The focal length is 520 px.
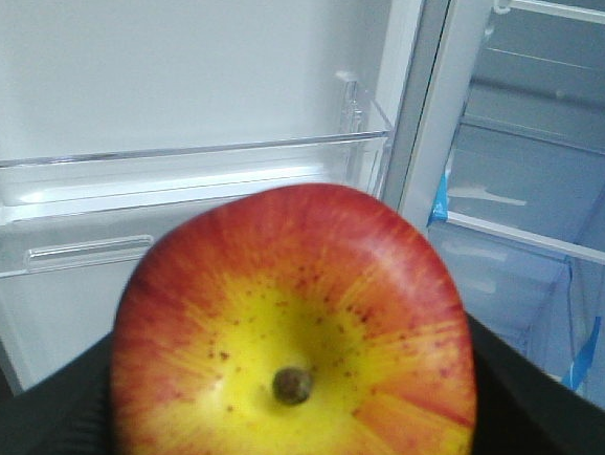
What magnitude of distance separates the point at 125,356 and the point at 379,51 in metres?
0.34

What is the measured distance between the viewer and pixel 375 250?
9.0 centimetres

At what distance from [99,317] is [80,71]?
22.4cm

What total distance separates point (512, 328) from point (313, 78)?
3.555ft

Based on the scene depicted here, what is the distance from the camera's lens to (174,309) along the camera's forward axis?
0.283 feet

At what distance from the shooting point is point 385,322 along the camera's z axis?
8.7cm

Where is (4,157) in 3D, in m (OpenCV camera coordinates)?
(-0.207, -0.049, 0.364)

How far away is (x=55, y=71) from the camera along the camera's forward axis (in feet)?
1.12

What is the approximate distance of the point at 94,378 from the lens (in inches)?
3.33

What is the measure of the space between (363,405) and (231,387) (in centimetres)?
2.0

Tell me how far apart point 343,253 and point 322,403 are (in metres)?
0.03

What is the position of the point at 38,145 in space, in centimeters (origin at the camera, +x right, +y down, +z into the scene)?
(-18.6, -5.8, 36.6)

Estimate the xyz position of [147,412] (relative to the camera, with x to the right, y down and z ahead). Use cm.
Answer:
(-2.4, 2.9, 8.3)

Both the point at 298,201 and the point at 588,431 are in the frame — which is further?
the point at 298,201

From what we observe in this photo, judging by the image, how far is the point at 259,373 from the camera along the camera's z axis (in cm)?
8.6

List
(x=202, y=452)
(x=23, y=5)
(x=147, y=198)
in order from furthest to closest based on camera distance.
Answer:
(x=147, y=198), (x=23, y=5), (x=202, y=452)

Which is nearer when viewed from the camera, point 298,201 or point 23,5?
point 298,201

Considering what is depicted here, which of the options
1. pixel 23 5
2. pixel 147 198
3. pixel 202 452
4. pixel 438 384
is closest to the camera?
pixel 202 452

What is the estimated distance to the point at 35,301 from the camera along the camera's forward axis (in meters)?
0.43

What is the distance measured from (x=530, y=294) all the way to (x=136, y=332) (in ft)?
4.25

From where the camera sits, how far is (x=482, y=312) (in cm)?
123.4

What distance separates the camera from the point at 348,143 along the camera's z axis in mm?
380

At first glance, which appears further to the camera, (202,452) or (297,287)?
(297,287)
